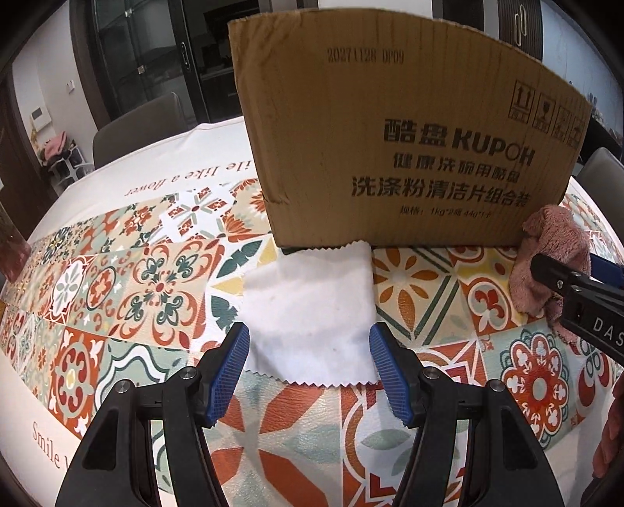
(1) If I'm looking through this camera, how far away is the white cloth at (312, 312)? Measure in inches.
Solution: about 5.5 in
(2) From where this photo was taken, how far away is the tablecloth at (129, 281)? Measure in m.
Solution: about 0.176 m
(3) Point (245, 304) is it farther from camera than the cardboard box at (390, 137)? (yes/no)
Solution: yes
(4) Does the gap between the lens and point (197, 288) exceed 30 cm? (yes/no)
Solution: no
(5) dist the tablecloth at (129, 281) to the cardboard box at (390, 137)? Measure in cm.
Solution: about 23.3 cm
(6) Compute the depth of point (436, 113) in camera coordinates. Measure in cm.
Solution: about 8.6 cm
